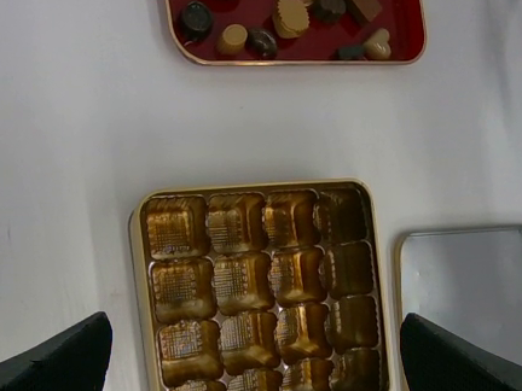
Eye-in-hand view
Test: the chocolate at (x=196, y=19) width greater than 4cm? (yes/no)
No
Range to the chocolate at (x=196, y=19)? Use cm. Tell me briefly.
About 36.4cm from the camera.
